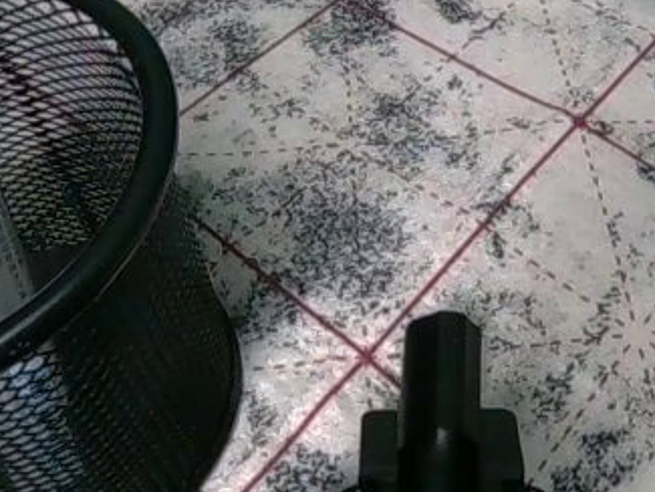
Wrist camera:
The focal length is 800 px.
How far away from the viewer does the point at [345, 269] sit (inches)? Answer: In this image, the depth of the point at [345, 269] is roughly 8.4 inches.
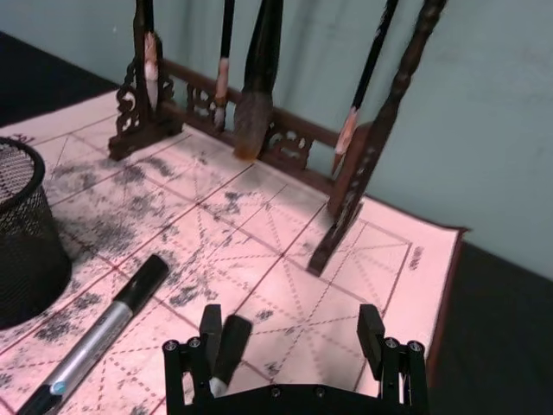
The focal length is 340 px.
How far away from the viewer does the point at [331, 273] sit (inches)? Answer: In this image, the depth of the point at [331, 273] is roughly 11.7 inches.
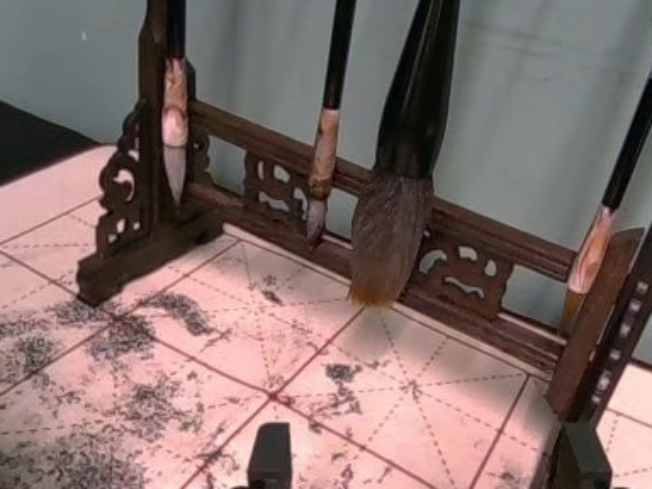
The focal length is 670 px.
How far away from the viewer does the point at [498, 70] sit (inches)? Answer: In this image, the depth of the point at [498, 70] is roughly 13.7 inches.
